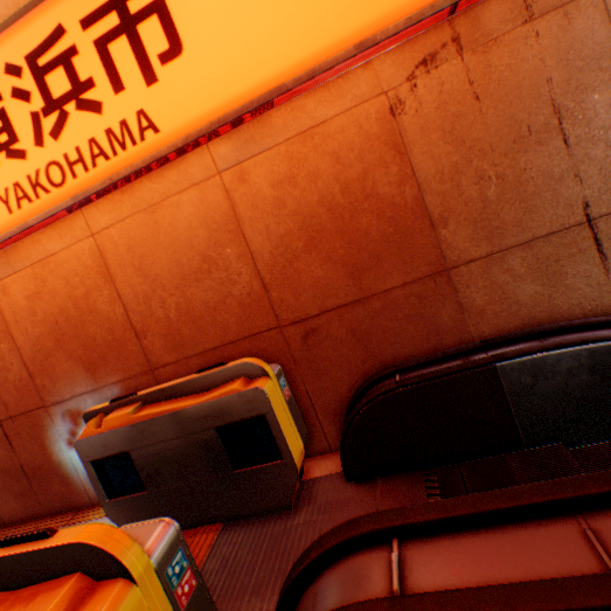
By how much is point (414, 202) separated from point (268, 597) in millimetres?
2912

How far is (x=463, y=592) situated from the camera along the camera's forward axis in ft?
3.23

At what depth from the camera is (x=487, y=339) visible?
119 inches

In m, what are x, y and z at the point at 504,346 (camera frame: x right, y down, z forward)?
(1.52, 0.31, 2.96)

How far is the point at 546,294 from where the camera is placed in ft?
9.84

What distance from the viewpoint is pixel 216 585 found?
264 centimetres

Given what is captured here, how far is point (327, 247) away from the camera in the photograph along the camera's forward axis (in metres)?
3.22

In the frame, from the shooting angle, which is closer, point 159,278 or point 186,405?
point 186,405

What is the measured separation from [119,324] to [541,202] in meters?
3.94

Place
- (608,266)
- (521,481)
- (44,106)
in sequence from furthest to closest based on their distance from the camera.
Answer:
(44,106) > (608,266) > (521,481)

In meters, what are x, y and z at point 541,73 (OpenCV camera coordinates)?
(1.68, -1.67, 2.64)

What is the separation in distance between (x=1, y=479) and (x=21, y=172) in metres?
3.83

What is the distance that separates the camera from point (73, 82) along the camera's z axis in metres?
3.10

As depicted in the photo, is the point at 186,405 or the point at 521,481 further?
the point at 186,405

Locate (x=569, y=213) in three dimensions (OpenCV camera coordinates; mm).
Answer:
(1965, -696, 2830)

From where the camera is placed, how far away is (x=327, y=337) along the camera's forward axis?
11.2 ft

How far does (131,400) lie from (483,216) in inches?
134

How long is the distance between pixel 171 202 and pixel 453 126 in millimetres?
2486

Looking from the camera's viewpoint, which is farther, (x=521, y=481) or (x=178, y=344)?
(x=178, y=344)

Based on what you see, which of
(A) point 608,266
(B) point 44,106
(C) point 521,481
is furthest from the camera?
(B) point 44,106

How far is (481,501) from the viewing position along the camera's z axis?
122 cm

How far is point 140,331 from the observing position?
378 centimetres

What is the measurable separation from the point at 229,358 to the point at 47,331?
212 cm
